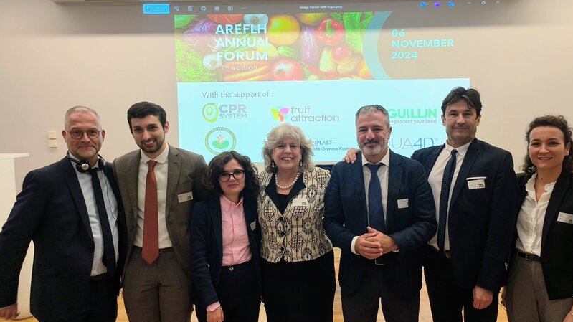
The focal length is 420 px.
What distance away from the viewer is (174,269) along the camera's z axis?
220 centimetres

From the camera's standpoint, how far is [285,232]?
2.13 m

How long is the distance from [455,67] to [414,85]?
0.59 meters

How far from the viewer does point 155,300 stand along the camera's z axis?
222 cm

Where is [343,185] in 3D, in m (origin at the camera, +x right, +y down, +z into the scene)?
(0.30, 0.13, 2.13)

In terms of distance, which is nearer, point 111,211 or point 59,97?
point 111,211

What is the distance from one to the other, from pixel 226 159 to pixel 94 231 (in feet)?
2.45

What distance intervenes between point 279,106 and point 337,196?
11.5 ft

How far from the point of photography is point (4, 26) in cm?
584

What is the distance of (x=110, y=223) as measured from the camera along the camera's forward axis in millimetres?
2190

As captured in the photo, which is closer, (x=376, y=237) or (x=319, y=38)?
(x=376, y=237)

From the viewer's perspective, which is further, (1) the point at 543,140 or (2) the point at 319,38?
(2) the point at 319,38

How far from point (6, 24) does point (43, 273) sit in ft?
16.9

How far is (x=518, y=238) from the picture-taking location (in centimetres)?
200

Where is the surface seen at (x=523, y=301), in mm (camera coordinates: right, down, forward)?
(1122, 666, 1918)

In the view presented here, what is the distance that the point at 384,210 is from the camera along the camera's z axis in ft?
6.84

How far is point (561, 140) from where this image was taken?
6.18 feet

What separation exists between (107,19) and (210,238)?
4.65 meters

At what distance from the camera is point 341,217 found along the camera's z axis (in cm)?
215

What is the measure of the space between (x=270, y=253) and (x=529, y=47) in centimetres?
493

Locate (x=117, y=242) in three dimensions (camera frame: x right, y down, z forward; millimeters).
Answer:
(-871, 425, 2217)
